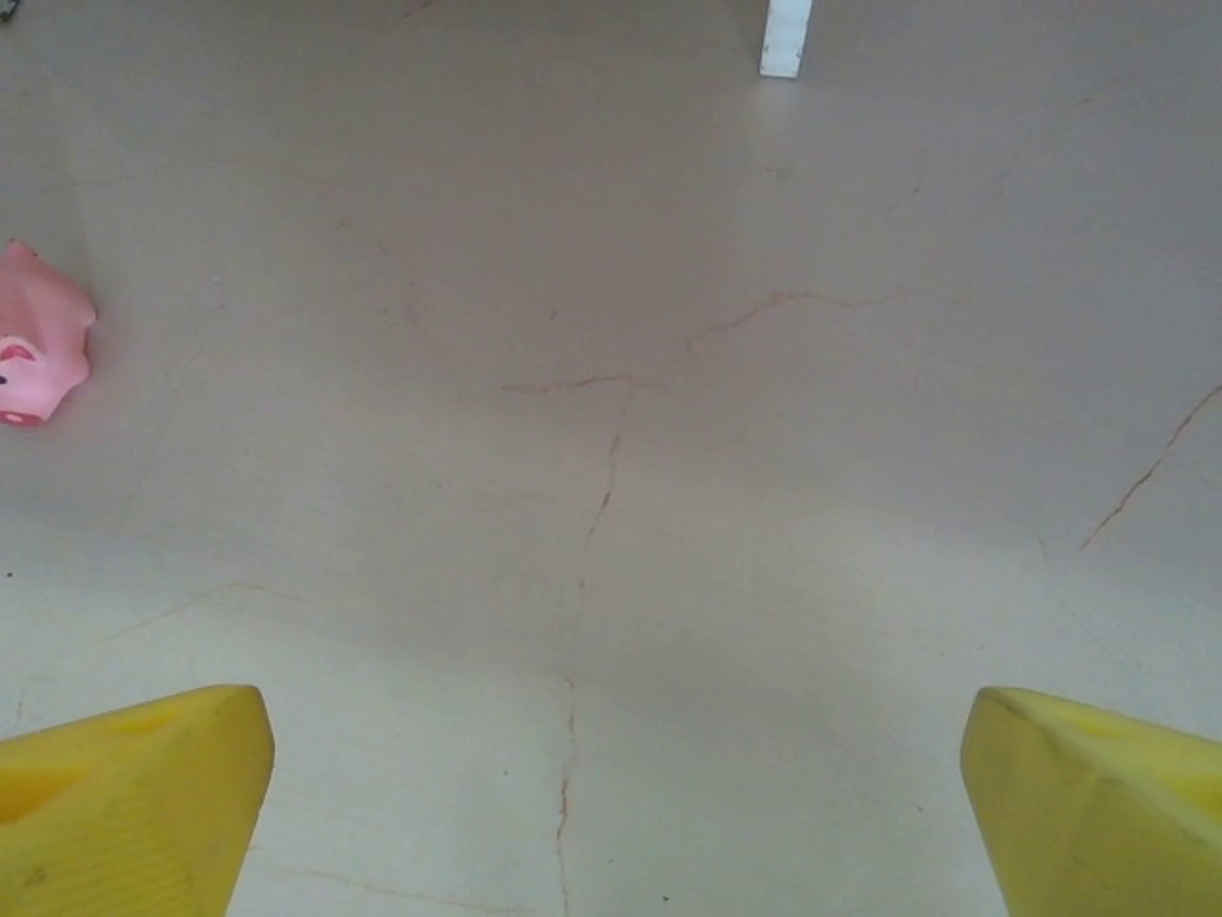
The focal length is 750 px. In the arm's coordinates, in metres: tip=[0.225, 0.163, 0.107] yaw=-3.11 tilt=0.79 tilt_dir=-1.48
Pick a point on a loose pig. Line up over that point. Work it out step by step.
Loose pig: pixel (39, 344)
Spot straight below the gripper: (640, 716)
Offset right in the picture ~ -0.164 m
Offset up in the picture ~ 0.096 m
Picture right, in the arm's axes = (cos(yaw), sin(yaw)) = (cos(-3.11), sin(-3.11)) = (-1.000, -0.032)
Picture up, in the arm's axes = (-sin(yaw), cos(yaw)) = (0.032, -1.000)
Move = offset right * picture right + offset up * picture up = -0.164 * (-1.000, -0.032) + 0.096 * (0.032, -1.000) = (0.167, -0.091) m
New position = tip + move = (0.225, 0.163) + (0.167, -0.091) = (0.392, 0.072) m
Distance to move = sqrt(0.167**2 + (-0.091)**2) = 0.190 m
Lined up before moving (within 0.02 m)? 0.190 >= 0.02, so no
